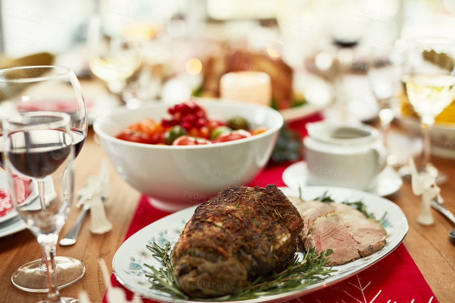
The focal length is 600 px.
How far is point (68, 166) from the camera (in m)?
0.598
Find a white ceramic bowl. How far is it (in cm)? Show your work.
Position in the image: (193, 161)
Opposite edges: (112, 161), (272, 149)
Size in the image = √((272 - 112)² + (161 - 149)²) = 160 px
Physical size ≈ 22.1 cm
Depth = focal length · physical size / size in the image = 600 · 22.1 / 160 = 82.9 cm
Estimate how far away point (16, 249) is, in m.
0.765
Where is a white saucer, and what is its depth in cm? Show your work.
Position in the image: (381, 189)
Opposite edges: (282, 174), (402, 183)
Size in the image = √((402 - 282)² + (183 - 174)²) = 120 px
Physical size ≈ 19.0 cm
Depth = focal length · physical size / size in the image = 600 · 19.0 / 120 = 95.0 cm
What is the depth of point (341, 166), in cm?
88.7
